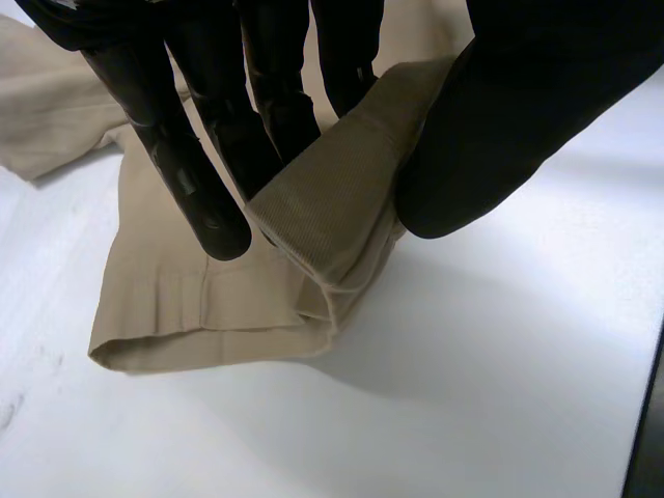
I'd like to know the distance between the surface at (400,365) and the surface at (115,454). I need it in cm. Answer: ~17.7 centimeters
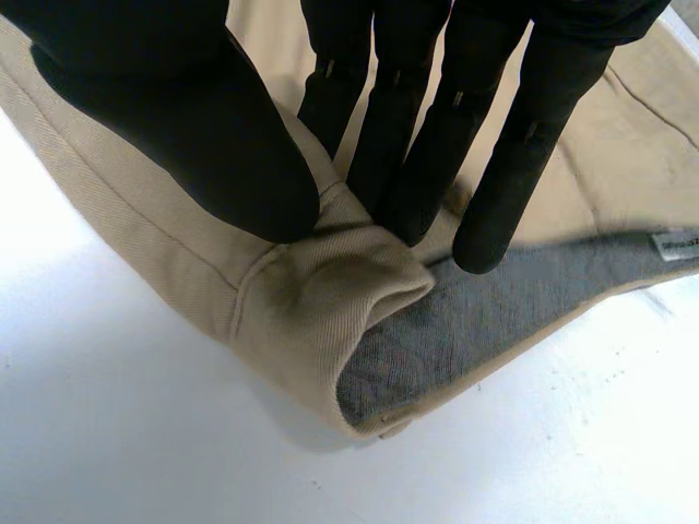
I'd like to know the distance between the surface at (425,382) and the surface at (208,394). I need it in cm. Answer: ~7.1 centimeters
